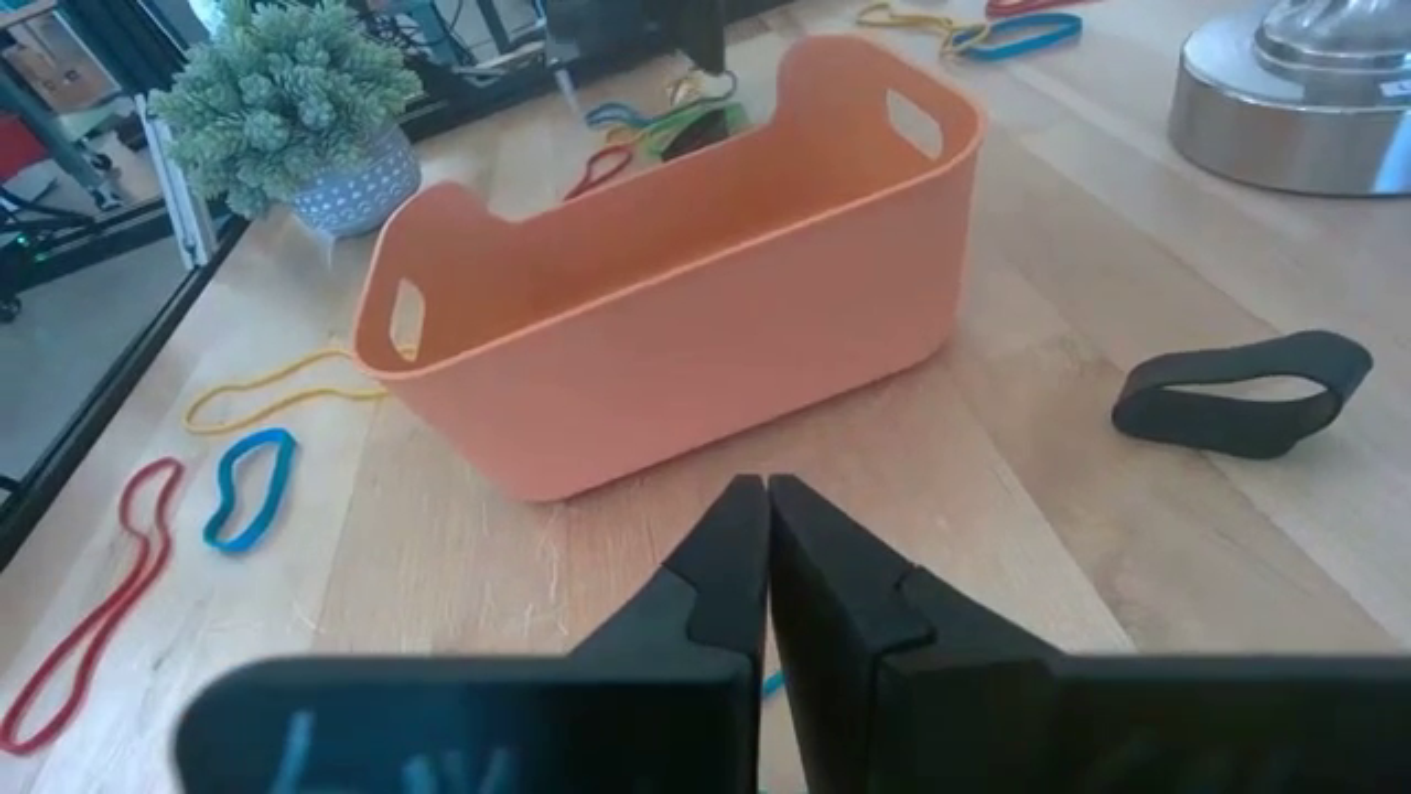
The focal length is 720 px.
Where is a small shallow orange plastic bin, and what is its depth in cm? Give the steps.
Location: (644, 318)
Edge pixels: (389, 388), (975, 156)
Size in the image = sqrt((975 - 389)^2 + (388 - 156)^2) = 630 px
Real size: about 18.1 cm
Distance = focal length * real size / size in the image = 720 * 18.1 / 630 = 20.7 cm
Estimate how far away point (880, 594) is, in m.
0.068
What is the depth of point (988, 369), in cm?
24.8
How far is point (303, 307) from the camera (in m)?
0.453
